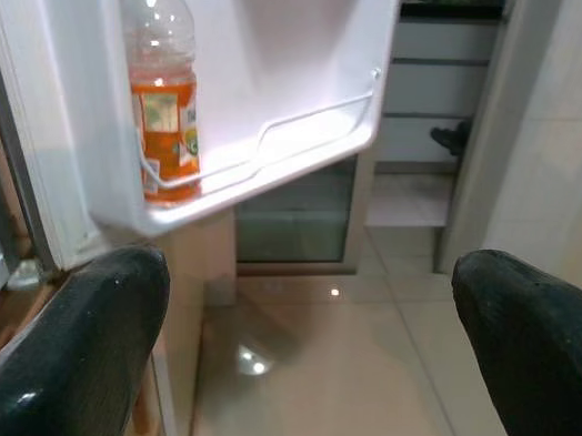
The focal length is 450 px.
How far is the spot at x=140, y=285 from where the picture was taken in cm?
Around 8.3 cm
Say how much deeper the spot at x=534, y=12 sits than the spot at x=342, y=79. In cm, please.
Around 45.9 cm
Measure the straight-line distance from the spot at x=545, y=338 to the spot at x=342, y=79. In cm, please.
Around 47.5 cm
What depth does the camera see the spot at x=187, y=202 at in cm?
Around 36.5 cm
